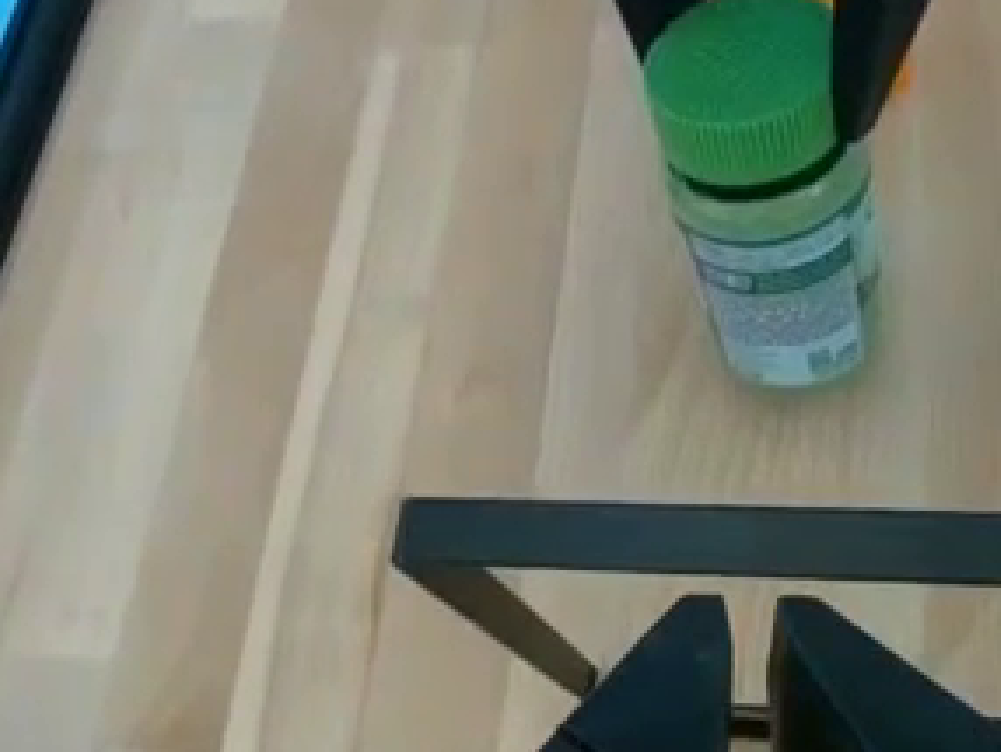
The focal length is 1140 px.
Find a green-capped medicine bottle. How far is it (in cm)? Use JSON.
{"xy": [764, 176], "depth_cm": 24.2}
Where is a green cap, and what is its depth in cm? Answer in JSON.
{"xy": [743, 54], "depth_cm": 23.8}
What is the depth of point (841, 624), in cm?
9.6
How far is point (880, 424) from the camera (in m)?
0.320
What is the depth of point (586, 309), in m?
0.404
